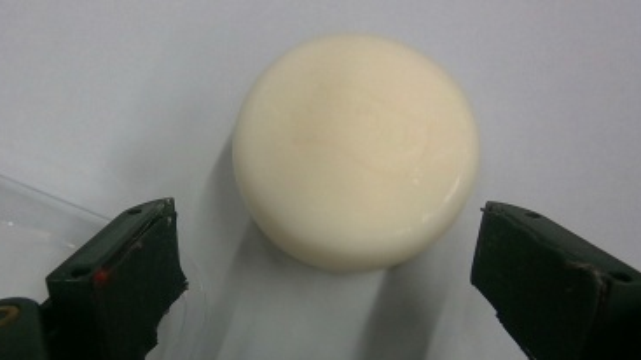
<question>How far away does the round cream-white soap bar near (357, 147) sit from the point where this was shot? A rough figure will do. Answer in a sentence.</question>
<answer>From where the picture was taken, the round cream-white soap bar near (357, 147) is about 4 inches away.</answer>
